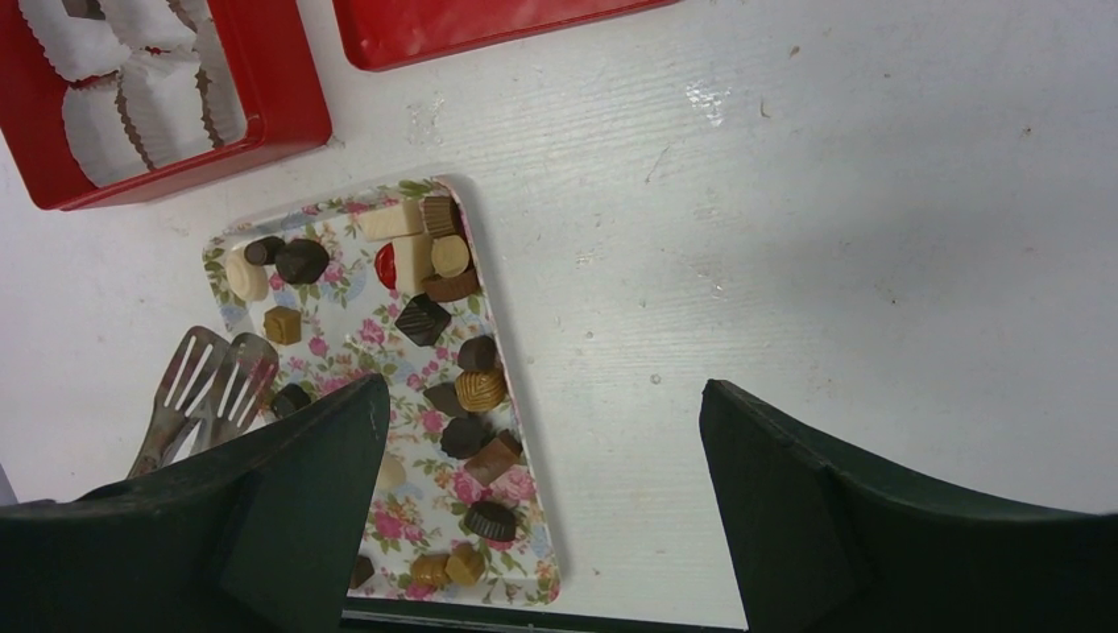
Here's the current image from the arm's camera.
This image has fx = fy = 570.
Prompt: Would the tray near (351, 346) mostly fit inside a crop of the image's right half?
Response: no

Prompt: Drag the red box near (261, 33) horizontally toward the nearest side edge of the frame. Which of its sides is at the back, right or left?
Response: right

